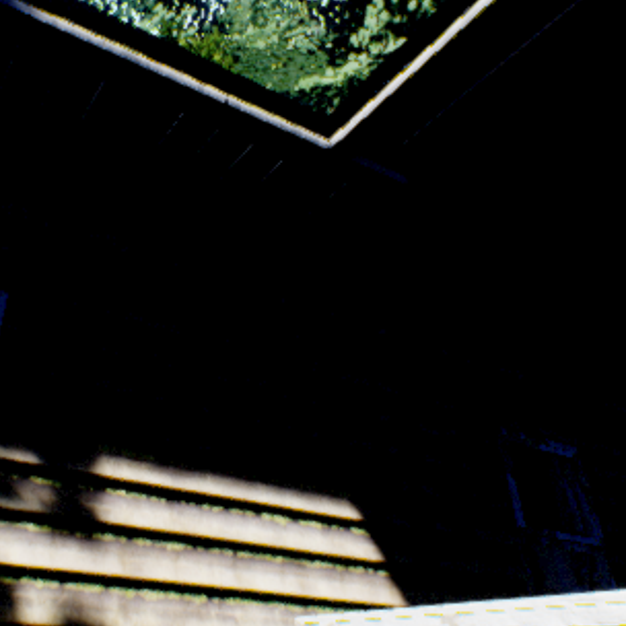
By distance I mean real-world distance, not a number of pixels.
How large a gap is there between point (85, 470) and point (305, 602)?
59.3 inches

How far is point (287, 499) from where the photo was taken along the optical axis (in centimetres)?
417

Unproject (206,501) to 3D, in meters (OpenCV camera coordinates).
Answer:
(-0.64, 1.06, 3.81)

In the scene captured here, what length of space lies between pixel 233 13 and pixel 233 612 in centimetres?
1788

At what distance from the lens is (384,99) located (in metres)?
3.48

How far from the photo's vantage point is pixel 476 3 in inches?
121

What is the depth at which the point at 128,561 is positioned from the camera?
340 centimetres

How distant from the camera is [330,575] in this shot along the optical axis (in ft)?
13.6

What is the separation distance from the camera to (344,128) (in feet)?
12.2

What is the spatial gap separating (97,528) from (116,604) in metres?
0.37

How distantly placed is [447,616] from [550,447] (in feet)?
10.6

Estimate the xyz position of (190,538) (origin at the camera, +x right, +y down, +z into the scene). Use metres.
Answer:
(-0.71, 1.22, 3.67)

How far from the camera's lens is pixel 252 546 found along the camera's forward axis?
389 cm

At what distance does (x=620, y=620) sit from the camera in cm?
256

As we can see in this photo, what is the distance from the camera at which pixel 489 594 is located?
4.91 metres

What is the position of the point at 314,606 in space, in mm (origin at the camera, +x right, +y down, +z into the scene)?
(-43, 1670, 4002)
